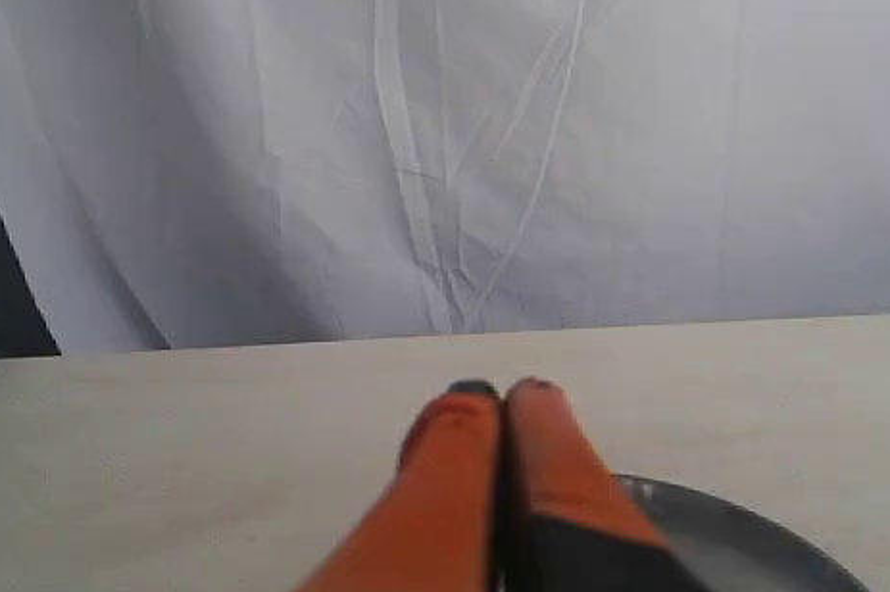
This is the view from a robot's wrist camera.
How far apart are the jaw tips and the plate seen at (789, 575) in metres? No need to be exact. 0.34
